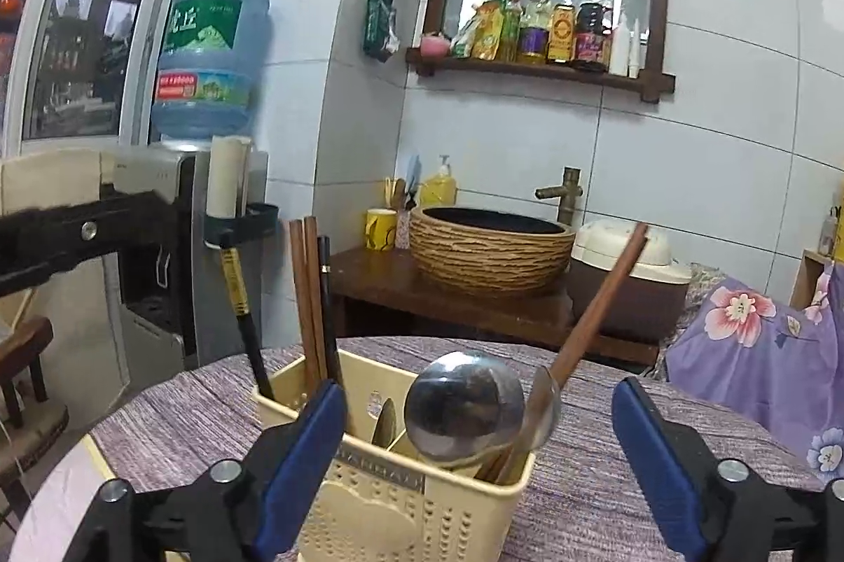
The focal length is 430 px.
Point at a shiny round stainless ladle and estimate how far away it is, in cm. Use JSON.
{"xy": [464, 405], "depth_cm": 15.4}
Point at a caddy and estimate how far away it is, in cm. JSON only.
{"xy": [406, 519], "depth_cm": 17.5}
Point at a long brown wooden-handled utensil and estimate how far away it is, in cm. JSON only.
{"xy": [600, 302], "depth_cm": 20.3}
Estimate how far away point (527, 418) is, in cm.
17.2
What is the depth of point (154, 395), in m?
0.36
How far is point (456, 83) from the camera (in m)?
1.19
